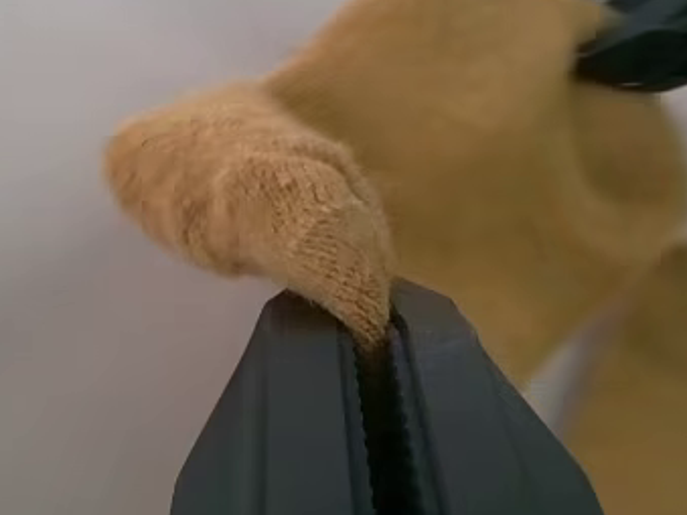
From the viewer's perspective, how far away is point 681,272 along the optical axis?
0.720 ft

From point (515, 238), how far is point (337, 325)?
0.334 ft

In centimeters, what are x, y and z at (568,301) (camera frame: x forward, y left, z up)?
(18.1, -4.9, -1.0)

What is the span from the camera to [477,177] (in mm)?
163

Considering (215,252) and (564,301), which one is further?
(564,301)

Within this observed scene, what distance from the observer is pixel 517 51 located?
168mm

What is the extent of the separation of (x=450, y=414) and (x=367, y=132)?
0.09 meters

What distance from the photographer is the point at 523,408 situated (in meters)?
0.07

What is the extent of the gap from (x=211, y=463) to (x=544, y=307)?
0.409 ft

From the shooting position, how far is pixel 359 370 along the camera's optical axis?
78 mm

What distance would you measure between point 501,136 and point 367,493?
0.376ft

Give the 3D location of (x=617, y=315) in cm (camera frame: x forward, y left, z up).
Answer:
(19.7, -6.5, -1.4)

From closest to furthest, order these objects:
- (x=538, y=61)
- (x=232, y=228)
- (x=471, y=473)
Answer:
(x=471, y=473), (x=232, y=228), (x=538, y=61)

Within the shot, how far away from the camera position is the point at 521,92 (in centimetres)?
16.8

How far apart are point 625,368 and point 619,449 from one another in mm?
25

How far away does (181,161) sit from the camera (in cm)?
9.9

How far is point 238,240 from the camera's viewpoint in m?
0.09

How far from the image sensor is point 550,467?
0.220 feet

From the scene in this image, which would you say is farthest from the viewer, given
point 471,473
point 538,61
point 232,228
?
point 538,61

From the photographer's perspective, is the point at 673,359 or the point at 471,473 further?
the point at 673,359

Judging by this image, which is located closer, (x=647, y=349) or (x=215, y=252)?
(x=215, y=252)

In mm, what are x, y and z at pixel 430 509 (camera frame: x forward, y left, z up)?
(63, -7, -19)
